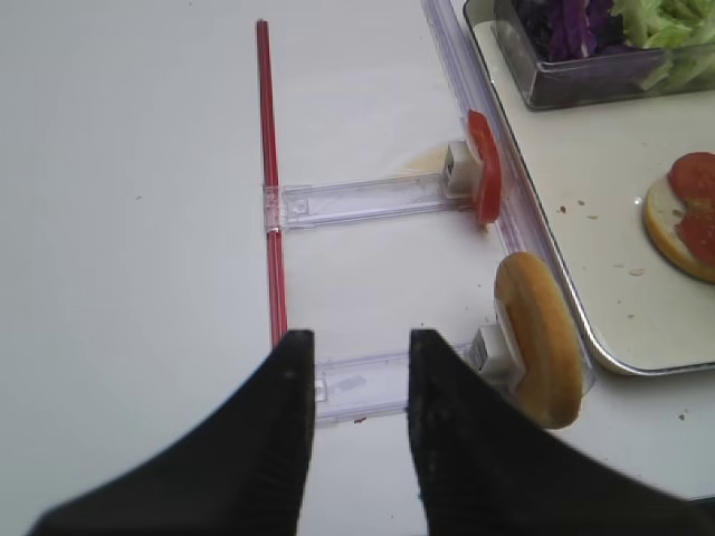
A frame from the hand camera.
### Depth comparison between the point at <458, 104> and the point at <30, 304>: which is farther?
The point at <458, 104>.

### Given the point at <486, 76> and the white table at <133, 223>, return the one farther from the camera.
The point at <486, 76>.

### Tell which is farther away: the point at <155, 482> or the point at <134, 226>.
The point at <134, 226>.

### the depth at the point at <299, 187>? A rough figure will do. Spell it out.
Forty centimetres.

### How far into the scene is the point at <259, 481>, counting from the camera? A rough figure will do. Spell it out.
Six centimetres.

